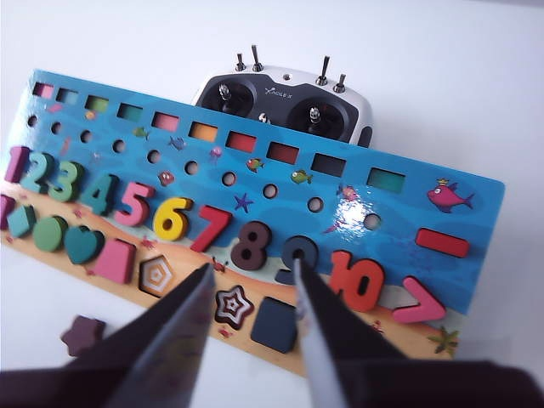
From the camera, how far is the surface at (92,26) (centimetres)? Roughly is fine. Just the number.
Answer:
52
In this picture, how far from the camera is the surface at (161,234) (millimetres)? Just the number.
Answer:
328
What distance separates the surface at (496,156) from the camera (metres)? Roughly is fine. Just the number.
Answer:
0.37
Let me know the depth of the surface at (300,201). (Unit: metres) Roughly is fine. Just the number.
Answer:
0.31
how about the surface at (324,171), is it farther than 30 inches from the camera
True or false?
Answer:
False.
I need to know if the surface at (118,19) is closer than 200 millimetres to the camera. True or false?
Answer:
False.
